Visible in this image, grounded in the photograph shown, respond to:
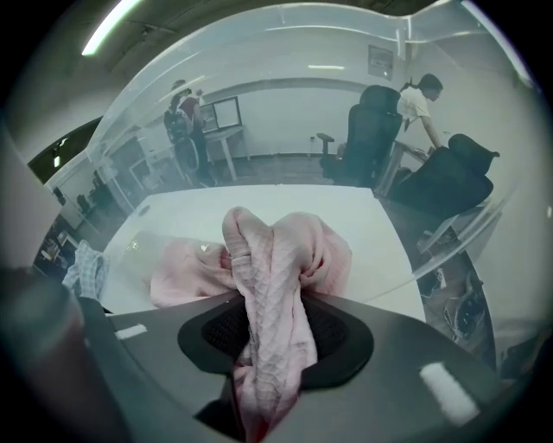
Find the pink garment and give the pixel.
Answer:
[284, 252]

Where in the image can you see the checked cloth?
(87, 265)

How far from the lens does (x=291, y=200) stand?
1.010ft
